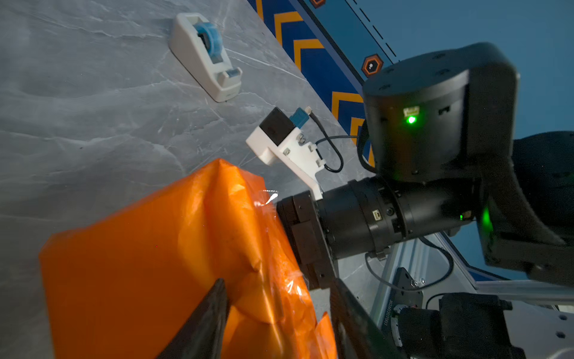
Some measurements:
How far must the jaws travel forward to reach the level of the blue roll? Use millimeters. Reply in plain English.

The blue roll lies ahead of the gripper tips, along the gripper axis, by 284 mm.

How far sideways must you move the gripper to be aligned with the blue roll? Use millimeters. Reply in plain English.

The left/right displacement of the blue roll relative to the tool tip is 98 mm to the left.

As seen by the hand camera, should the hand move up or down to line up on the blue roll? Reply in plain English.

Pointing the TCP at the blue roll means moving it in the image up.

